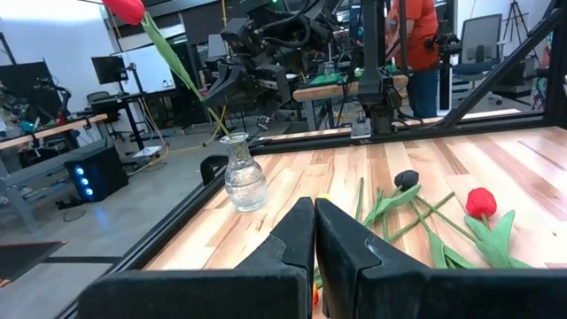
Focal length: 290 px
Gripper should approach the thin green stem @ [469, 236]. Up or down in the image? down
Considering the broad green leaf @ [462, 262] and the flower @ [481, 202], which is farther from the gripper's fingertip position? flower
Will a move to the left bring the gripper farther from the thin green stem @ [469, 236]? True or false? True
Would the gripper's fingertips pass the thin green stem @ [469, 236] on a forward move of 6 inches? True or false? False
